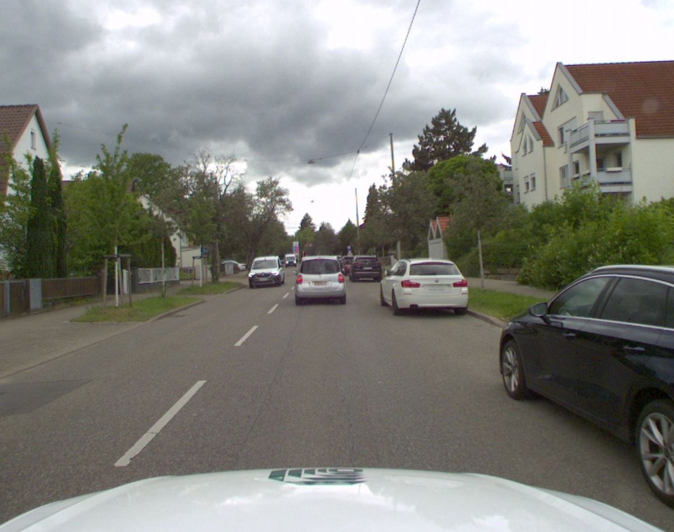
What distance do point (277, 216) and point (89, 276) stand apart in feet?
94.5

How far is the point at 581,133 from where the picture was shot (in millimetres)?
34194

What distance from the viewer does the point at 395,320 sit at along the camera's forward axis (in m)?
13.9

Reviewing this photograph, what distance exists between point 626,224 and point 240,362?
40.0 feet

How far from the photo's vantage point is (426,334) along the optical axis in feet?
37.0

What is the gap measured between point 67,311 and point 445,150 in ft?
161

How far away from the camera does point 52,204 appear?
20.9 m

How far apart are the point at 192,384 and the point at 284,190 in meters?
46.6

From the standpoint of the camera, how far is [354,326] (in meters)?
12.8

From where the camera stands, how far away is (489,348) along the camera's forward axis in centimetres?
950

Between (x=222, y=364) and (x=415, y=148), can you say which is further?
(x=415, y=148)

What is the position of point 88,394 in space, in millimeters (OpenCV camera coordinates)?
(-3076, 1553, 6958)

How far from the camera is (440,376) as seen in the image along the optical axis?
7366 millimetres

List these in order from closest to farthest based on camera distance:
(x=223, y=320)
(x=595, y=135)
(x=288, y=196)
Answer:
(x=223, y=320), (x=595, y=135), (x=288, y=196)

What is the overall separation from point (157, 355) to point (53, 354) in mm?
2240

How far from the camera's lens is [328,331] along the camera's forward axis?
11.8 meters

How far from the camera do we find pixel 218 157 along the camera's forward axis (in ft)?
114

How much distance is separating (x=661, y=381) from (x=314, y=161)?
132 ft

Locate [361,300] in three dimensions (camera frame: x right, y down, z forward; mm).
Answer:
(779, 1172, 20482)

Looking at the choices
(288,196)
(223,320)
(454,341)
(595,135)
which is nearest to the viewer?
(454,341)

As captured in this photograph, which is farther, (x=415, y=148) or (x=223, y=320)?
(x=415, y=148)

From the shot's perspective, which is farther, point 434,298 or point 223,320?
point 223,320

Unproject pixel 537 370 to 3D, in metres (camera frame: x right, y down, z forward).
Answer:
(1.87, 0.97, 5.59)
